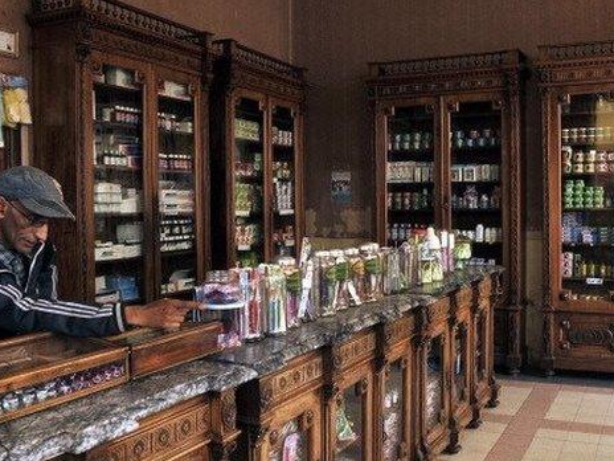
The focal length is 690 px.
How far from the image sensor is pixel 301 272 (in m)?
2.81

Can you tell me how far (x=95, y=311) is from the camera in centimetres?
210

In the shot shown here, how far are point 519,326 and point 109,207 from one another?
3820 millimetres

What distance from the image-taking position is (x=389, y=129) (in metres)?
6.94

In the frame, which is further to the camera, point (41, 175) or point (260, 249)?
point (260, 249)

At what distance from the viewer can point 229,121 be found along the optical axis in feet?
19.4

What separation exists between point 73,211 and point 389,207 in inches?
135

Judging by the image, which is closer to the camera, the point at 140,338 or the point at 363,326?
the point at 140,338

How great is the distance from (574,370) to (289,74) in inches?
152

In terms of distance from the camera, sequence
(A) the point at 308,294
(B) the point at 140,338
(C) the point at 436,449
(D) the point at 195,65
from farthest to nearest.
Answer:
(D) the point at 195,65, (C) the point at 436,449, (A) the point at 308,294, (B) the point at 140,338

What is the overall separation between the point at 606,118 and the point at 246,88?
3218mm

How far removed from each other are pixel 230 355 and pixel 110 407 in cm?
61

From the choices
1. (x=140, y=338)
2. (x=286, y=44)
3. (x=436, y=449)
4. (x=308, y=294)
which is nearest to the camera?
(x=140, y=338)

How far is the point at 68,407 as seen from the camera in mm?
1721

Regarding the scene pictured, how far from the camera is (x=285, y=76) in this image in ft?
22.0

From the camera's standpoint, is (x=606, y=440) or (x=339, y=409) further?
(x=606, y=440)

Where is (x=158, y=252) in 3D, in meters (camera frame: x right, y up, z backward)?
(-1.10, -0.16, -5.16)

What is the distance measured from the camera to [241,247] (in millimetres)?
6216

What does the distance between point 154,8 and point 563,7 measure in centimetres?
378

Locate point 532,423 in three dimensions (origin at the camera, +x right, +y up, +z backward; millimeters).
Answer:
(1601, -1366, -4897)

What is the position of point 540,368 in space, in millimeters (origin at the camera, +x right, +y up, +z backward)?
(2139, -1266, -6321)

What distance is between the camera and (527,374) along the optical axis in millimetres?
6374

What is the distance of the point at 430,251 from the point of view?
4.26 meters
